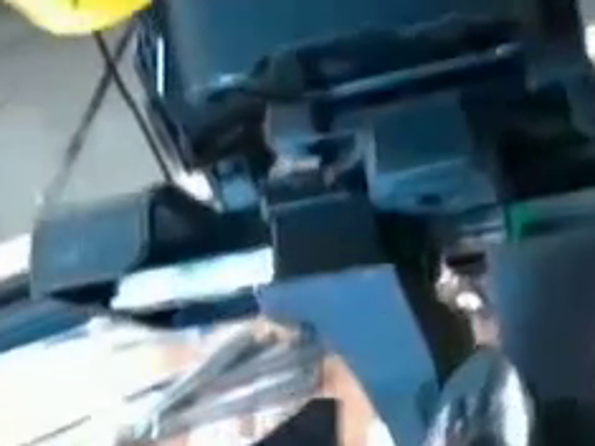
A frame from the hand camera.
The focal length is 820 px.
(1) How far back from the lens is the surface at (74, 54)? Give it in feet. Leave out the unit.
Solution: 14.4
(2) Using depth, how far is the surface at (122, 181) from the surface at (424, 236)? Give it in feet. Leave out the unit.
Solution: 9.3
(3) Is the surface at (41, 51) nearer to the point the photo was taken from than the surface at (330, 127)? Reply YES or NO.
Solution: NO
(4) How far is the surface at (330, 127) to the surface at (74, 54)? Give it in feet. Leave out the unit.
Solution: 14.6
(5) Less than 0.3 feet from the camera: is that where the surface at (424, 236) is? Reply YES or NO.
Solution: NO
(6) Can you estimate how far the surface at (127, 117) is from the surface at (41, 51)? Give it in feet. Leave out the unit.
Solution: 5.0
(7) Quick one: depth of the surface at (122, 181)? Give it in feet. Leave out the unit.
Solution: 9.6
